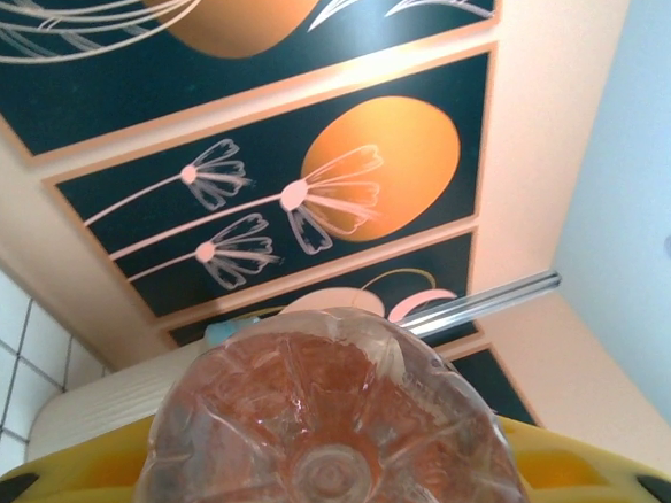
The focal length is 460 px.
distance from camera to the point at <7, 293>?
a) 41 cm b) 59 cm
b
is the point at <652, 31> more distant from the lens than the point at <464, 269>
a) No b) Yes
a
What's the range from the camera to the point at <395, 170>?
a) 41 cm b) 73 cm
b
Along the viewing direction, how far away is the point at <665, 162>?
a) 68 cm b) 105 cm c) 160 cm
a
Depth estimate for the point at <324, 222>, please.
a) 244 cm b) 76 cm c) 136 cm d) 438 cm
b
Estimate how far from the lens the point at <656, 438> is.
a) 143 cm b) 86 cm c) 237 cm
b
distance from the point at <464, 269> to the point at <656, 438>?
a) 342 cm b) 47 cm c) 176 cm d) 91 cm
b
